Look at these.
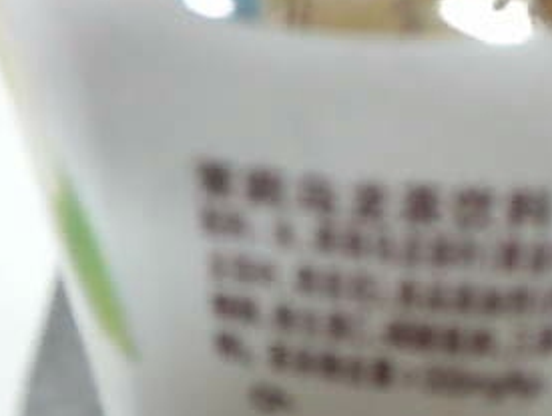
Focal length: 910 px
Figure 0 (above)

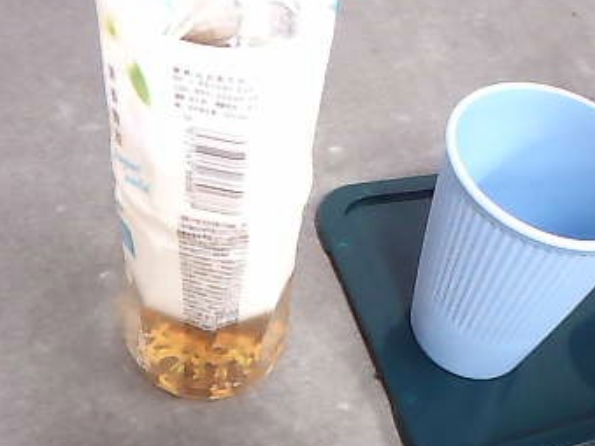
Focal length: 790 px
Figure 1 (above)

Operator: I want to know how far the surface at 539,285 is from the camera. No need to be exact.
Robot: I'd estimate 0.27 meters.
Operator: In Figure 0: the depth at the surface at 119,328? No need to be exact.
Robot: About 0.07 meters from the camera.
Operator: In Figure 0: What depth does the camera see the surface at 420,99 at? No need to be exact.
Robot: 0.14 meters, roughly.
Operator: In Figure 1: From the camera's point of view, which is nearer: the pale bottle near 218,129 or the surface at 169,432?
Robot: Closer: the pale bottle near 218,129
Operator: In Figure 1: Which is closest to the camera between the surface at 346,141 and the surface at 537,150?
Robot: That's the surface at 537,150.
